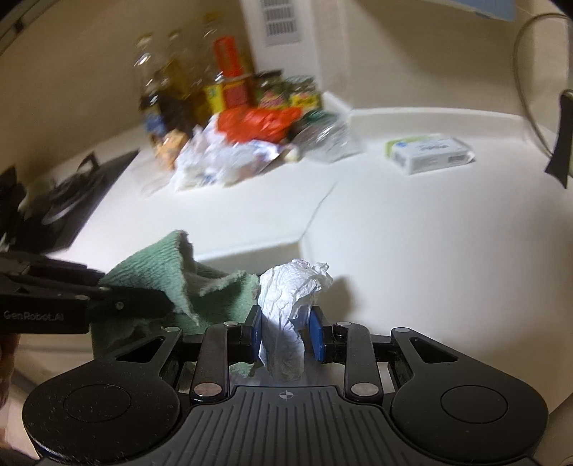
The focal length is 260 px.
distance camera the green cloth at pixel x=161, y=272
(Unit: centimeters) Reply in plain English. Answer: 15.7 centimeters from the camera.
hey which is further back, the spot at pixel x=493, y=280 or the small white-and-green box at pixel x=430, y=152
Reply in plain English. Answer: The small white-and-green box at pixel x=430, y=152, it's more distant.
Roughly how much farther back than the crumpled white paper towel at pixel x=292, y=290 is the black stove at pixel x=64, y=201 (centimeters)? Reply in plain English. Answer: Close to 32.0 centimeters.
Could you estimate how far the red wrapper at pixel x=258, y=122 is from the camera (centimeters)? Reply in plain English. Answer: 36.6 centimeters, roughly.
